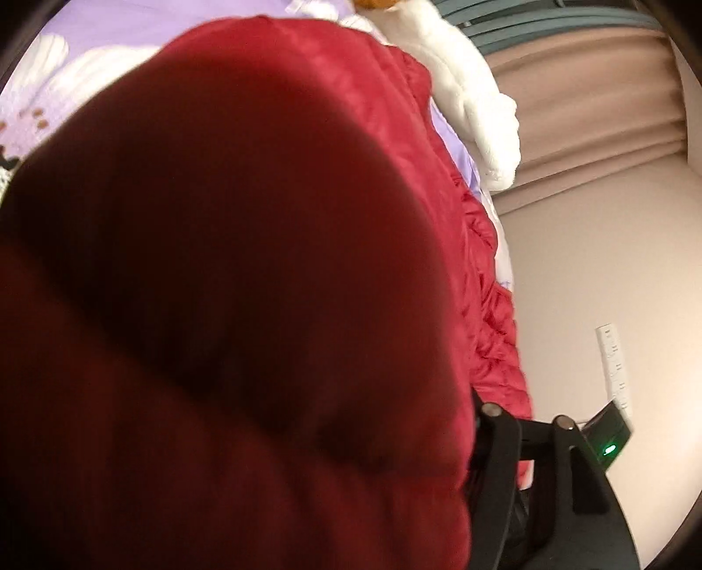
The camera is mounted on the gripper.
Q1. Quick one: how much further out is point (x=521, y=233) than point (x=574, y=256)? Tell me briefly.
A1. Around 27.1 centimetres, I think.

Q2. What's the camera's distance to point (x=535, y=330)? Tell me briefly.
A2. About 93.3 centimetres from the camera.

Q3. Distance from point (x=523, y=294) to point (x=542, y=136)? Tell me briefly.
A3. approx 80.0 centimetres

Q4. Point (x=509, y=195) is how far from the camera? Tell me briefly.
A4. Looks like 124.1 centimetres.

